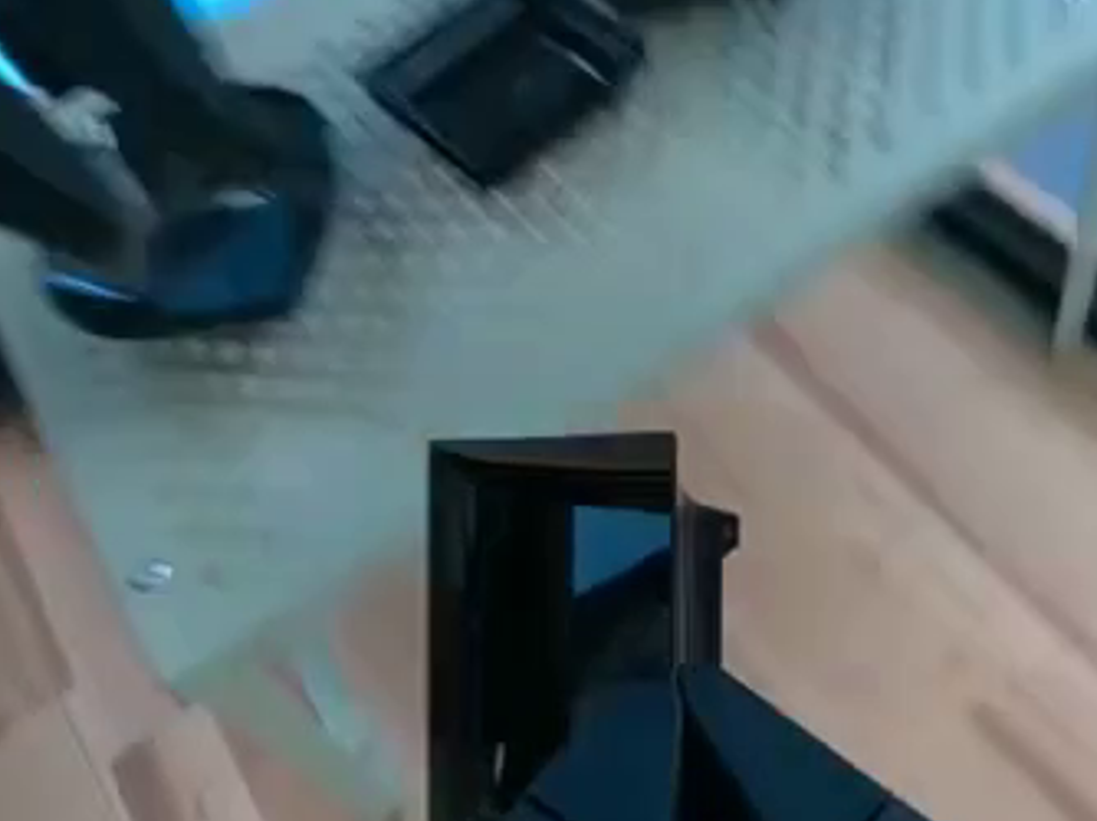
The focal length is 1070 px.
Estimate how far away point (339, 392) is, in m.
0.278
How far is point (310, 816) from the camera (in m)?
0.386
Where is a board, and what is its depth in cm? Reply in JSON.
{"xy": [829, 159], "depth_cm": 28.5}
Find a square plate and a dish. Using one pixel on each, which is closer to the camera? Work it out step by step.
Square plate: pixel (550, 632), depth ≈ 14.4 cm
Dish: pixel (504, 77), depth ≈ 30.8 cm
Compare the depths: 14.4 < 30.8
Closer: square plate
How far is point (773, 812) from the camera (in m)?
0.072
